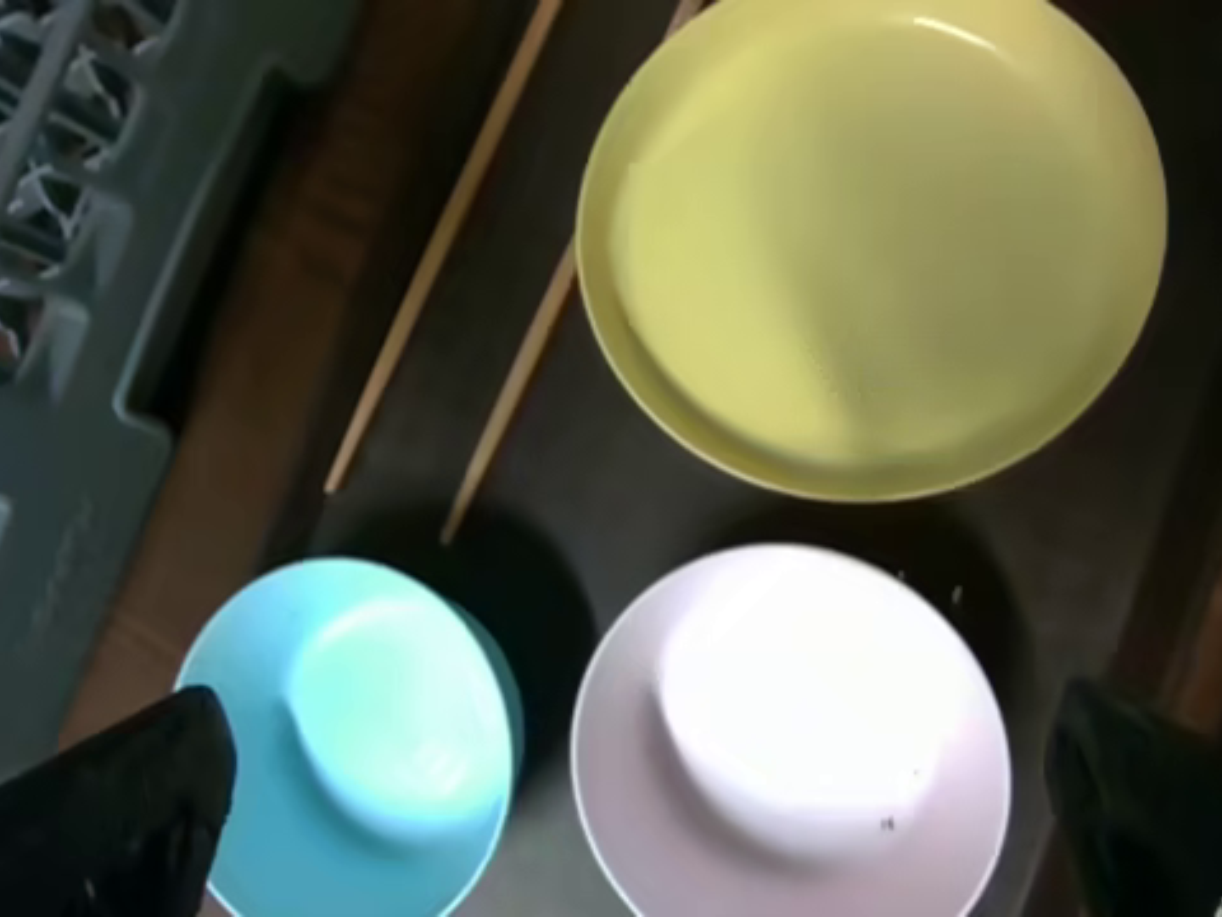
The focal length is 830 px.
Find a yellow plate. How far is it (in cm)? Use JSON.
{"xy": [874, 202], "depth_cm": 28.4}
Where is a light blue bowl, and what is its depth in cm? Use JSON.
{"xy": [360, 678], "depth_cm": 30.0}
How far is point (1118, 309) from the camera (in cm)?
25.2
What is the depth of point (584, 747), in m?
0.238
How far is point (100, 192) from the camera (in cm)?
27.1
